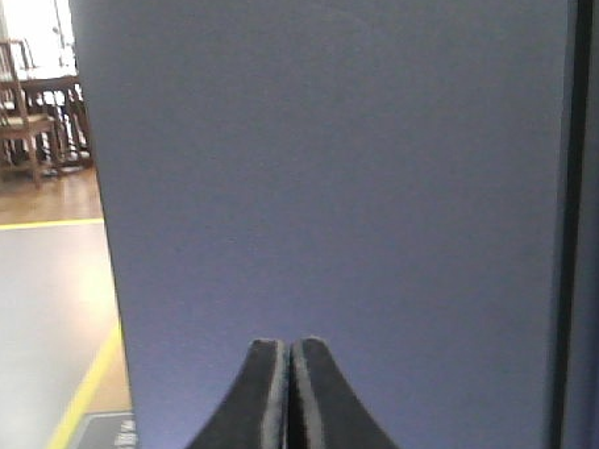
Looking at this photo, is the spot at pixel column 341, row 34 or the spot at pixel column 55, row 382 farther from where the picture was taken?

The spot at pixel column 55, row 382.

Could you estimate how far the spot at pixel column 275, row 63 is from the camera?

491 mm.

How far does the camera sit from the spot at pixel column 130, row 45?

491 mm.

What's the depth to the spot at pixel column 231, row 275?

547 mm.

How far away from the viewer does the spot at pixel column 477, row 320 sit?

550 mm.

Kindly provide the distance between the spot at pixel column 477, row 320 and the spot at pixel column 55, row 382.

1826 mm.

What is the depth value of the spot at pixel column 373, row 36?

483 mm.

